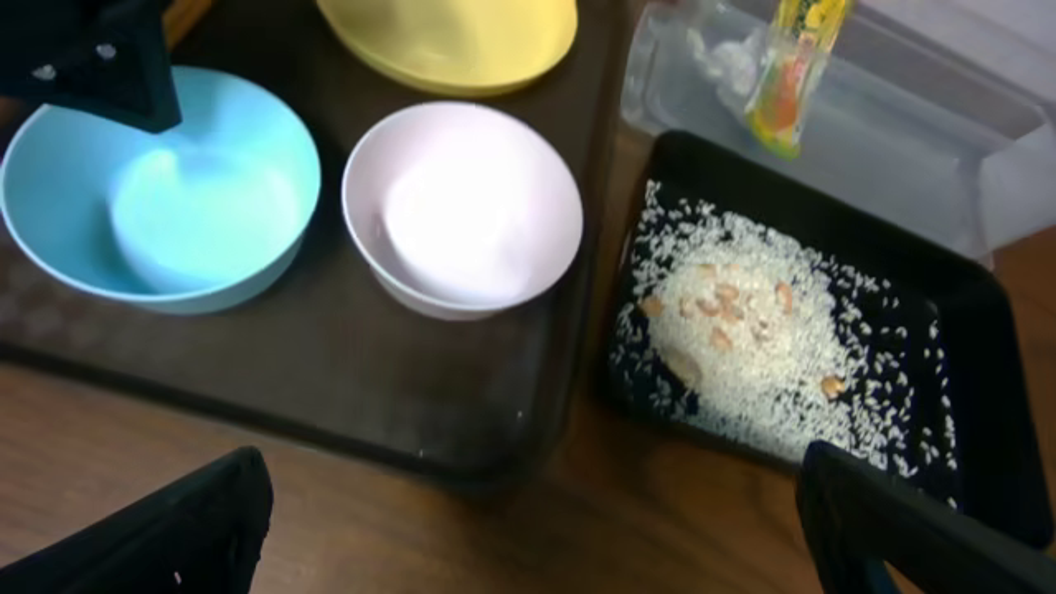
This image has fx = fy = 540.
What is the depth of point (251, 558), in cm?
9.3
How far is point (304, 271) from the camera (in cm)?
27.7
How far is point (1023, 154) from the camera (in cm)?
41.5
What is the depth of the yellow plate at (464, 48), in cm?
36.2
